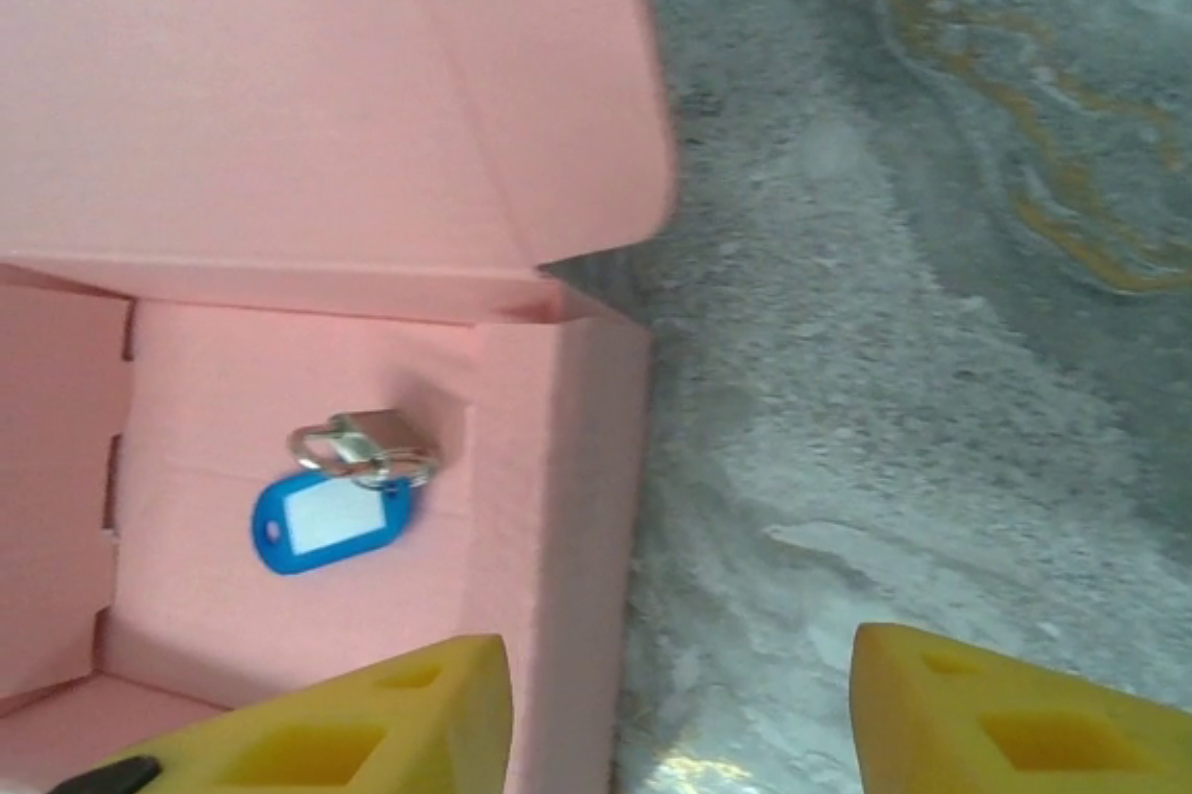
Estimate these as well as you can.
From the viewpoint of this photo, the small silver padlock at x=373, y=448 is 0.167 meters away.
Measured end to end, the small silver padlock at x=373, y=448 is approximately 0.028 meters.
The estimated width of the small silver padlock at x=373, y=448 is 0.015 meters.
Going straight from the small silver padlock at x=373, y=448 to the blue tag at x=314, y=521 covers 0.036 meters.
